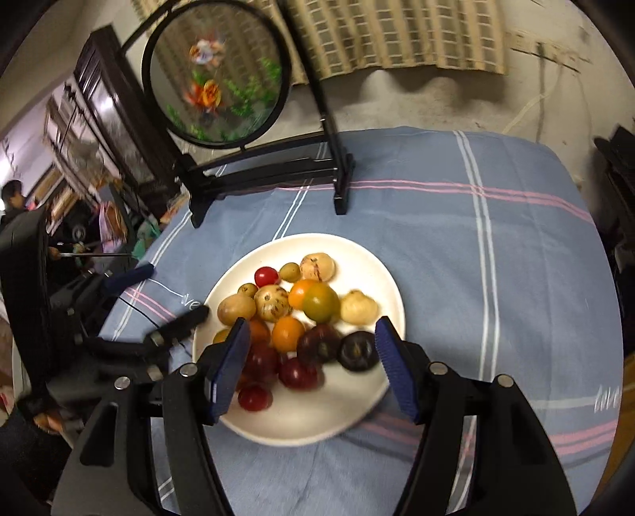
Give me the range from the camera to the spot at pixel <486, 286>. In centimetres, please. 22.0 centimetres
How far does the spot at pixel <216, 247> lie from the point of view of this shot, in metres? 0.424 metres
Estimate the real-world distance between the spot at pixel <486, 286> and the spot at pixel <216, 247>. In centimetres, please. 42.5 centimetres
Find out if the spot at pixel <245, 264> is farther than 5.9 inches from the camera Yes
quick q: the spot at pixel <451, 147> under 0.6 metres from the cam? Yes
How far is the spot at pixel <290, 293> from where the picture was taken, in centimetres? 27.4 centimetres
